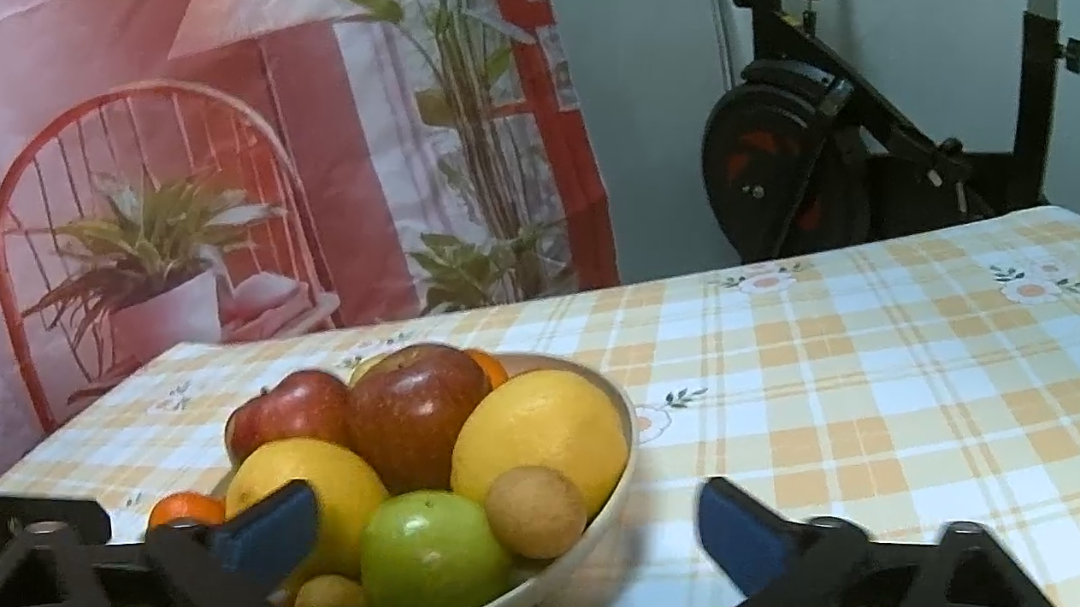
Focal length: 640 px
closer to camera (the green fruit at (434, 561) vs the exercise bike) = The green fruit
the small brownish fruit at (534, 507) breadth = 3.0cm
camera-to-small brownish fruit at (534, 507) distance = 18.0cm
